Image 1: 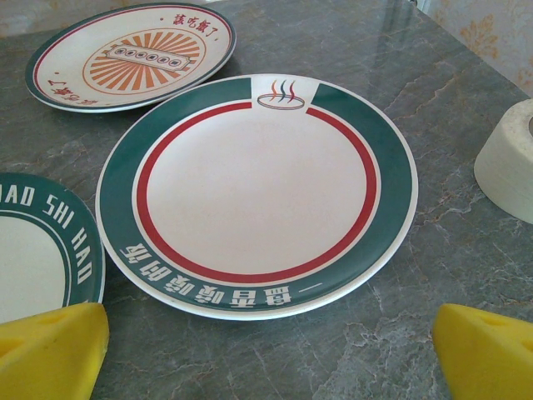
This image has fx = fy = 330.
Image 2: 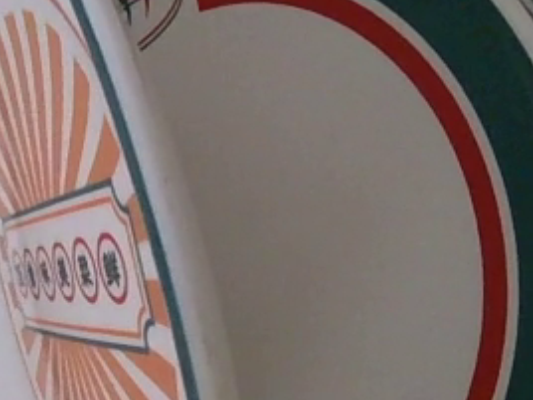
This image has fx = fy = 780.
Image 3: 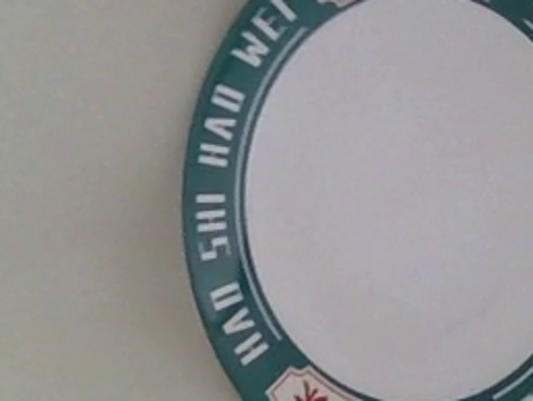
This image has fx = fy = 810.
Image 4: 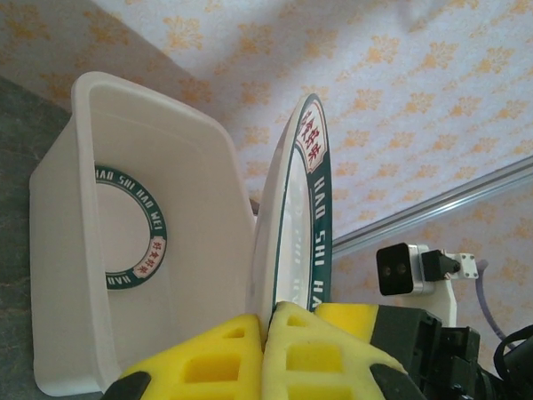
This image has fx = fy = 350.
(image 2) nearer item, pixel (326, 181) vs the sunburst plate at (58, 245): The sunburst plate at (58, 245).
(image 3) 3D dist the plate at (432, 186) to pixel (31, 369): 139 mm.
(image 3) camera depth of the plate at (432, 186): 238 mm.
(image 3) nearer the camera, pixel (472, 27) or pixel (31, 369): Pixel (472, 27).
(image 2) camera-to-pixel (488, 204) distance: 144 mm.
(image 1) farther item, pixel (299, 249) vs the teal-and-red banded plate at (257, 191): The teal-and-red banded plate at (257, 191).
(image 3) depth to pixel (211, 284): 292 mm.
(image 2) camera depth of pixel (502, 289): 141 mm.
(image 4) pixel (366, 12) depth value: 454 mm.
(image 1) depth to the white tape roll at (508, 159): 168 mm.
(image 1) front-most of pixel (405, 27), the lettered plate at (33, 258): The lettered plate at (33, 258).
